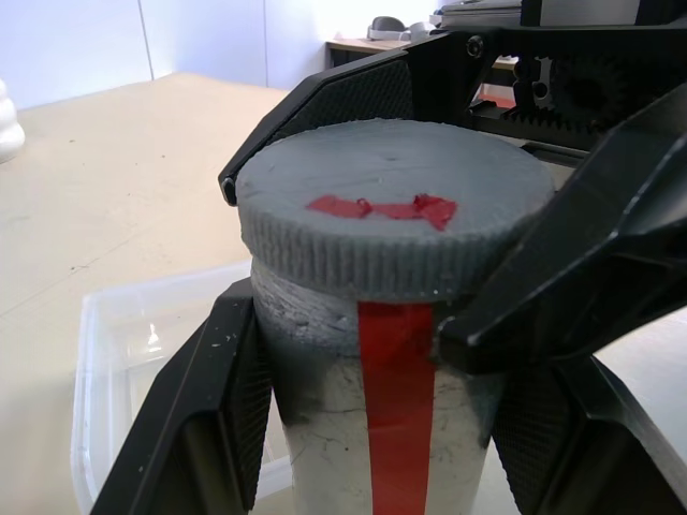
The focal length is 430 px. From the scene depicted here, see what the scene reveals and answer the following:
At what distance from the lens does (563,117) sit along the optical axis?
10.3cm

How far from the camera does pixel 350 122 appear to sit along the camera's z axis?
83 millimetres

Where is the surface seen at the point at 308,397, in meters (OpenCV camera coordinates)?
(-0.006, 0.023, 0.069)

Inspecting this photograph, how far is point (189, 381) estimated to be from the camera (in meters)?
0.06

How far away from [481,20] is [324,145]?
0.06m

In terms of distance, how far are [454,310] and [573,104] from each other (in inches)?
2.87

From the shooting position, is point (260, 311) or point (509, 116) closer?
point (260, 311)

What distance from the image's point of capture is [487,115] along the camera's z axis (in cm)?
11.3

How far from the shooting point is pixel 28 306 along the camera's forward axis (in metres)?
0.29

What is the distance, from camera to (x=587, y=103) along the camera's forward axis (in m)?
0.10

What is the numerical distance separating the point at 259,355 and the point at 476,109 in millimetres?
87

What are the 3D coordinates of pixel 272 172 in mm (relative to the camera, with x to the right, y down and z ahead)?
(-12, -15, 71)

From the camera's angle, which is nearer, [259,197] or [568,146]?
[259,197]

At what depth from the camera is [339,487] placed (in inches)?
3.03

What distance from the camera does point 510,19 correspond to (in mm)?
104

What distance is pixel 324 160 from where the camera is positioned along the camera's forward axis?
0.07 m

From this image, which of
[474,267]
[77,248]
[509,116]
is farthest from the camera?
[77,248]

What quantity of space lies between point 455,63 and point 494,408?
0.08 meters

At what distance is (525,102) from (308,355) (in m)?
0.09

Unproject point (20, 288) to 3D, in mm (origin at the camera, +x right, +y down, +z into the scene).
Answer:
(-233, 20, 302)

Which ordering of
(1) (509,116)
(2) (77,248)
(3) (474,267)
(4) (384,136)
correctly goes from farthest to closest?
(2) (77,248), (1) (509,116), (4) (384,136), (3) (474,267)

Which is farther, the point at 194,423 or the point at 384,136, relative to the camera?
the point at 384,136
